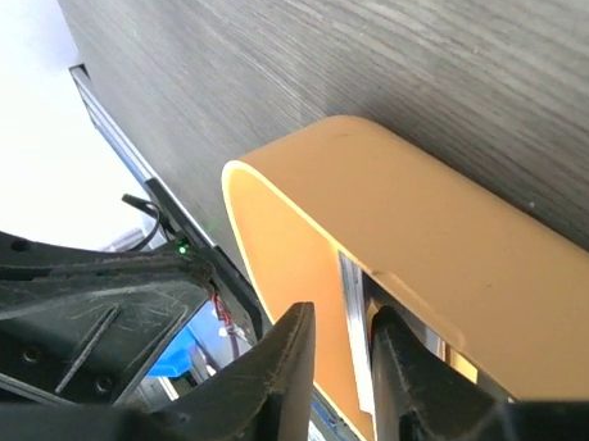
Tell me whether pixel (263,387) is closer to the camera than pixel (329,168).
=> yes
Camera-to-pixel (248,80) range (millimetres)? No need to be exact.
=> It's roughly 239 mm from the lens.
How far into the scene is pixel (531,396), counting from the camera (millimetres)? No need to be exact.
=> Roughly 87 mm.
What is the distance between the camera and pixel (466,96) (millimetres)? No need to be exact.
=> Depth: 128 mm.
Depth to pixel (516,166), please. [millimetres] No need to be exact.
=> Close to 124 mm.
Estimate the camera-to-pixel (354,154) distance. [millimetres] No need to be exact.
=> I'd estimate 144 mm.
